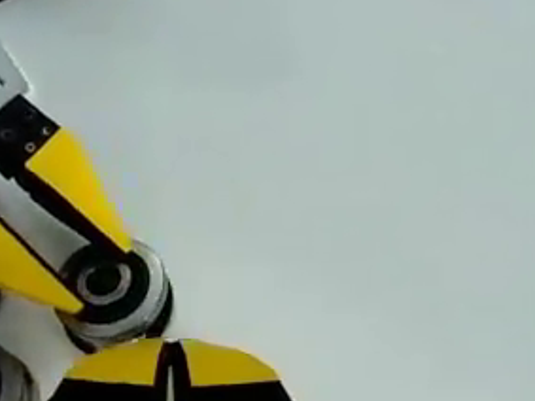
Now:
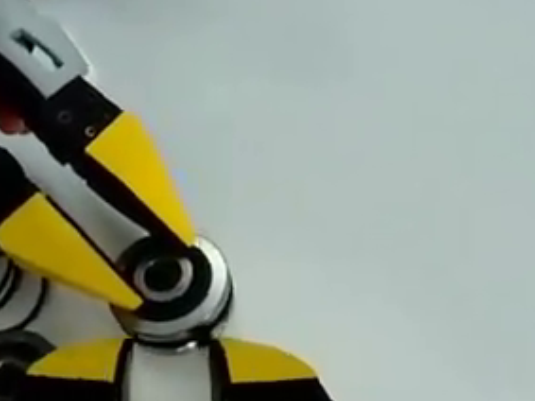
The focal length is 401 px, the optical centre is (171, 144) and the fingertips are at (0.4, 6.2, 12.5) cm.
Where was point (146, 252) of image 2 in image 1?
[88, 259]
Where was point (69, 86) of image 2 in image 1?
[9, 104]
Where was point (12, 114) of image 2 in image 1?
out of view
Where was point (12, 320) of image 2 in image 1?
out of view
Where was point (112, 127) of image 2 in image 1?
[50, 143]
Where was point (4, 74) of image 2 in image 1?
out of view
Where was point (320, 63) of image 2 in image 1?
[264, 72]
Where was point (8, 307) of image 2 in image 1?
out of view
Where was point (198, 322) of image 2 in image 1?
[137, 323]
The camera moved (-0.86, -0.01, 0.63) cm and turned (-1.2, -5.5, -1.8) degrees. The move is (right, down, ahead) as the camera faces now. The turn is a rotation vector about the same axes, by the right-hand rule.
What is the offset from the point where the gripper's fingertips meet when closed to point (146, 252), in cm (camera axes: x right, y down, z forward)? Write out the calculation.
Same point in image 1: (88, 259)
Lens distortion: too large to triangulate
Depth by eye ≈ 13.5 cm
Right of the camera = (x − centre x) × depth / focal length = (146 − 171) × 13.5 / 401 = -0.8 cm
Down from the camera = (y − centre y) × depth / focal length = (252 − 144) × 13.5 / 401 = 3.6 cm
From the fingertips = (right, down, depth) − fingertips = (-0.8, 3.6, 13.5) − (0.4, 6.2, 12.5) = (-1.2, -2.6, 1.0) cm
Would closing now pinch that exact spot? no
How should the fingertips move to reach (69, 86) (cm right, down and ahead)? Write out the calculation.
Same point in image 1: (9, 104)
Lens distortion: too large to triangulate
Depth by eye ≈ 13.8 cm
Right of the camera = (x − centre x) × depth / focal length = (69 − 171) × 13.8 / 401 = -3.5 cm
Down from the camera = (y − centre y) × depth / focal length = (86 − 144) × 13.8 / 401 = -2.0 cm
From the fingertips = (right, down, depth) − fingertips = (-3.5, -2.0, 13.8) − (0.4, 6.2, 12.5) = (-3.9, -8.2, 1.3) cm
Would closing now pinch that exact spot? no
